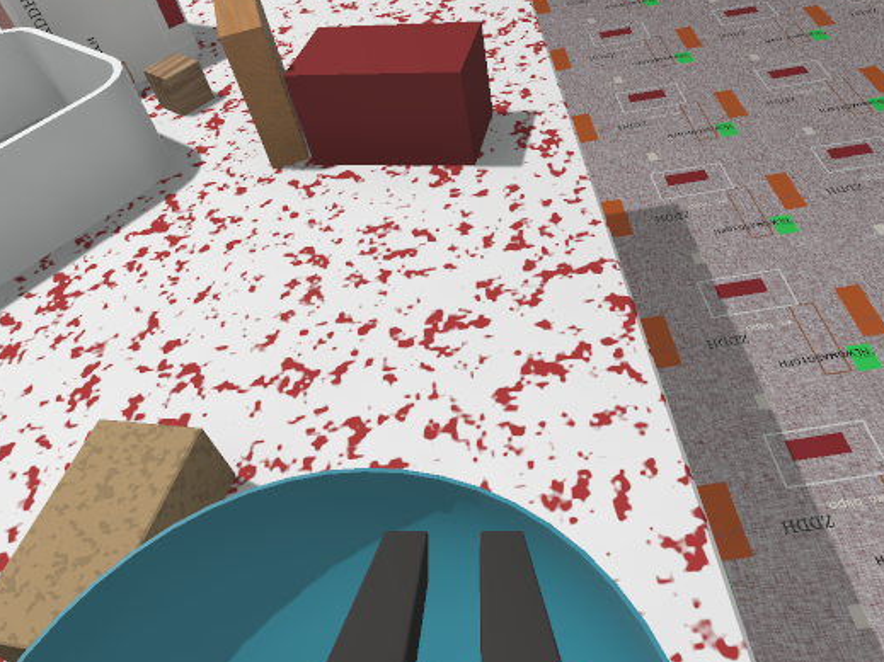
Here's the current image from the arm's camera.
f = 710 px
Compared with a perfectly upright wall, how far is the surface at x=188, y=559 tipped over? About 12°.
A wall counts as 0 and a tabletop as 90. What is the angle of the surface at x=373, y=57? About 90°.
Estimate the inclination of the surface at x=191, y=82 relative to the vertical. About 0°.
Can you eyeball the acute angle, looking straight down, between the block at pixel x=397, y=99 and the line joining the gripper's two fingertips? About 12°.
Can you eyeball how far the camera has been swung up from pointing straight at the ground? About 44°.
